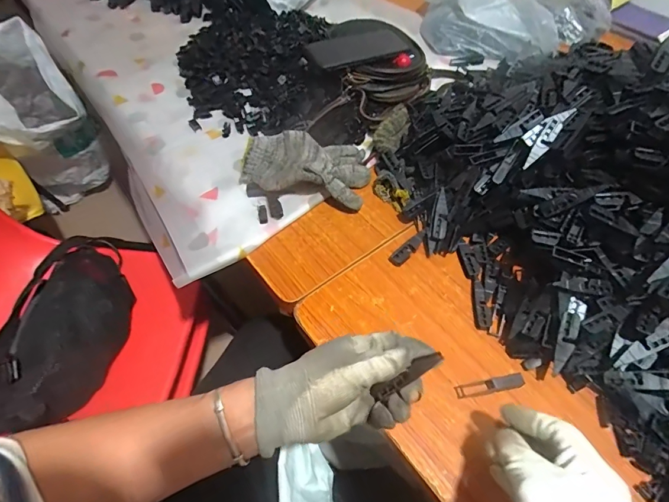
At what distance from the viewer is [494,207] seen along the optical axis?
0.500 m

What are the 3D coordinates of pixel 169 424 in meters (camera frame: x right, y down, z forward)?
(-0.128, 0.134, 0.311)

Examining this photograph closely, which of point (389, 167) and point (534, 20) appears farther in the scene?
point (534, 20)

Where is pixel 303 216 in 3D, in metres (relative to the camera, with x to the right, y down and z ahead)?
(-0.042, -0.046, 0.543)

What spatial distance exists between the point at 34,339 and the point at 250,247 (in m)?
0.354

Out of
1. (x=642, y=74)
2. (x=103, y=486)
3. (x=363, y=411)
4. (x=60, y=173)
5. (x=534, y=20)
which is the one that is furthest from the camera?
(x=60, y=173)

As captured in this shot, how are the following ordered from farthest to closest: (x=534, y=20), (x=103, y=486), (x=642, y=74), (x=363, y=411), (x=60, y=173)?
(x=60, y=173)
(x=534, y=20)
(x=642, y=74)
(x=363, y=411)
(x=103, y=486)

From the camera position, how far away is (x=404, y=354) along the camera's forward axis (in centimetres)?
35.0

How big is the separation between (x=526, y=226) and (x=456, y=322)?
142 mm

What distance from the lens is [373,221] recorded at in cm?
54.1

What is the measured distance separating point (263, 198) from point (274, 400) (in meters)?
0.309

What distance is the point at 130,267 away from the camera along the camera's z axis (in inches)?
28.10

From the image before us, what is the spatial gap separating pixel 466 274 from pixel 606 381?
0.175 meters

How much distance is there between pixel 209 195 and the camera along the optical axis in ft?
1.829

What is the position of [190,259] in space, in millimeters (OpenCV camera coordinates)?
(-185, 11, 514)

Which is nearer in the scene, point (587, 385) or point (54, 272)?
point (587, 385)

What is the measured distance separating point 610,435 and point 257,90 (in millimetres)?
689

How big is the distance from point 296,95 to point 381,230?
30.1 centimetres

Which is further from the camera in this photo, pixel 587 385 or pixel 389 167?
pixel 389 167

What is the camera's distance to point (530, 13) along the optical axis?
754mm

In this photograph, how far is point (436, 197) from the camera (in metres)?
0.514

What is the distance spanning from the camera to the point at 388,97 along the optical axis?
0.654 m

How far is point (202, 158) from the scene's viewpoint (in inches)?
23.90
